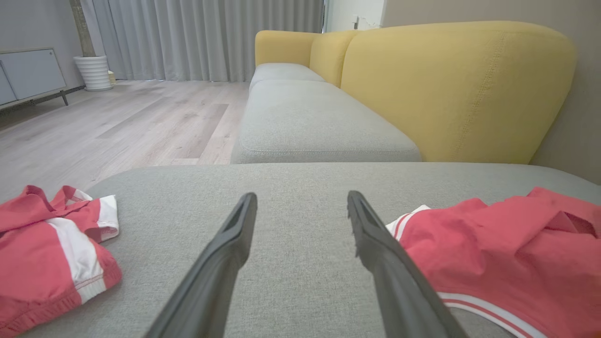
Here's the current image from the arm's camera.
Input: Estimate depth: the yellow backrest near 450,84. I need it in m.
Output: I'd estimate 0.628 metres.
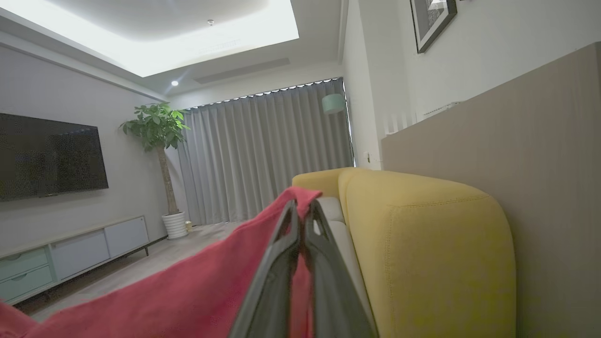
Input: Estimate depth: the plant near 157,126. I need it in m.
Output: I'd estimate 3.240 metres.
